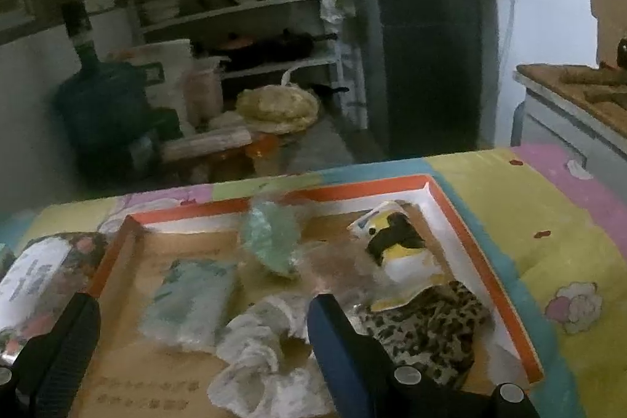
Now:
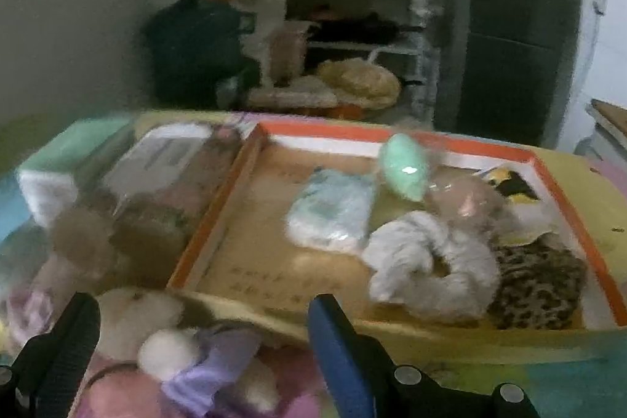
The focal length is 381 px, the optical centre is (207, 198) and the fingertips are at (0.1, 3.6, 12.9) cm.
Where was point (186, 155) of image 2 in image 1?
[44, 280]
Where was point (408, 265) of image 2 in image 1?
[247, 368]
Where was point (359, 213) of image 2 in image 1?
[208, 310]
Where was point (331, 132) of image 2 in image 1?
[202, 210]
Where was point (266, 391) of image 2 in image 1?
out of view
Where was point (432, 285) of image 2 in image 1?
[274, 387]
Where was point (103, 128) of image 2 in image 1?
out of view
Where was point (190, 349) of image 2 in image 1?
out of view
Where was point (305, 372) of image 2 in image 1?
out of view
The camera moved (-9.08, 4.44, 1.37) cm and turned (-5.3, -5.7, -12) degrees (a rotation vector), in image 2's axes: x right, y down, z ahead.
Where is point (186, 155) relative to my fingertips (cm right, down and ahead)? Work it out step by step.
Match in image 1: (44, 280)
Lens distortion: too large to triangulate
Depth by eye ≈ 27.3 cm
Right of the camera = (x − centre x) × depth / focal length = (186 − 207) × 27.3 / 381 = -1.5 cm
Down from the camera = (y − centre y) × depth / focal length = (155 − 198) × 27.3 / 381 = -3.1 cm
From the fingertips = (right, down, depth) − fingertips = (-1.5, -3.1, 27.3) − (0.1, 3.6, 12.9) = (-1.6, -6.7, 14.4) cm
Between the fingers? no
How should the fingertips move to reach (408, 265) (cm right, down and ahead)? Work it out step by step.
Match in image 1: (247, 368)
Lens distortion: too large to triangulate
Depth by eye ≈ 18.9 cm
Right of the camera ≈ 11.2 cm
Down from the camera ≈ 3.7 cm
From the fingertips = (right, down, depth) − fingertips = (11.2, 3.7, 18.9) − (0.1, 3.6, 12.9) = (11.1, 0.1, 6.0) cm
Between the fingers? no
